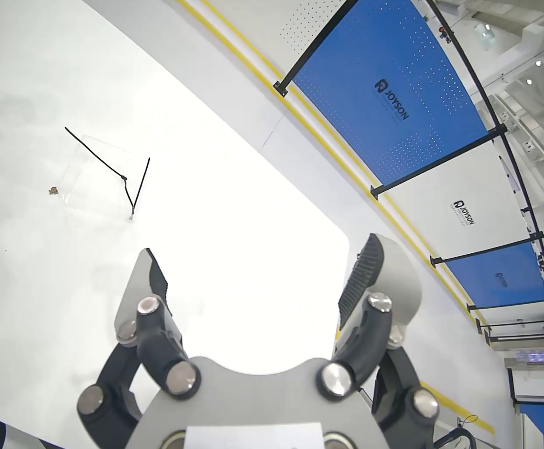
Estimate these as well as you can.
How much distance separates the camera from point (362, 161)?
approximately 191.2 centimetres
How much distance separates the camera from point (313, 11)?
approximately 110.7 centimetres
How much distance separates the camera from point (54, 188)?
approximately 28.2 centimetres
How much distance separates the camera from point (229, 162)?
approximately 48.1 centimetres
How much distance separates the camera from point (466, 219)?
approximately 225.4 centimetres
